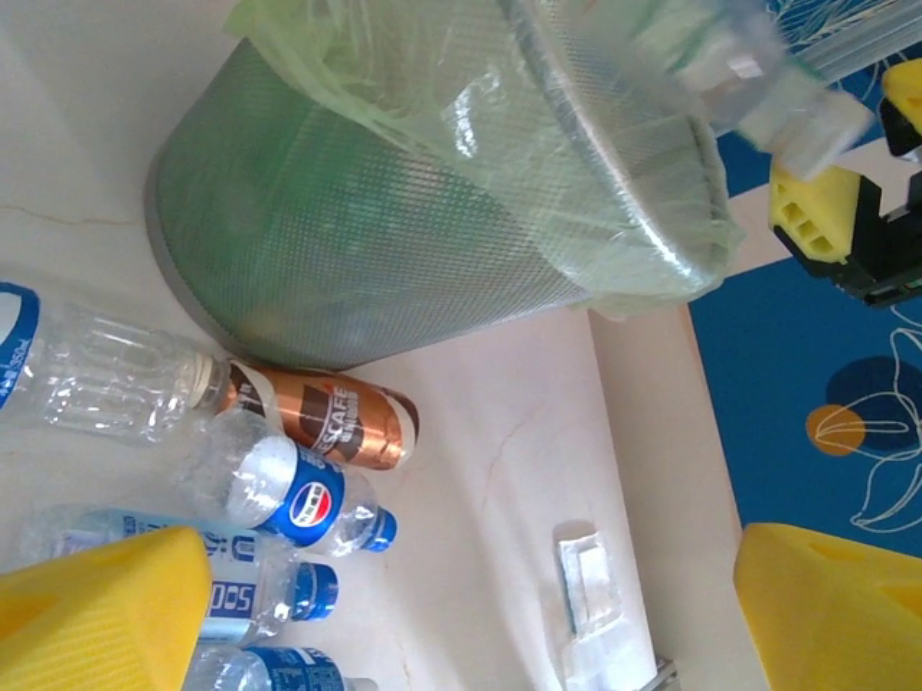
Find the left/right offset of the brown bottle near (360, 423) relative to the tips of the gripper.
[a] 7 cm to the left
[b] 7 cm to the right
a
How far forward of the tool tip is the blue-labelled bottle near (257, 481), along the tool axis?
[a] 3 cm
[b] 17 cm
[c] 10 cm
[d] 5 cm
b
The gripper needs to line up with the blue-labelled bottle near (257, 481); what side-to-side move does that take?
[a] 11 cm to the left
[b] 11 cm to the right
a
How much approach distance remains between the fingertips and the brown bottle near (360, 423)?
[a] 5 cm
[b] 12 cm
[c] 3 cm
[d] 24 cm
d
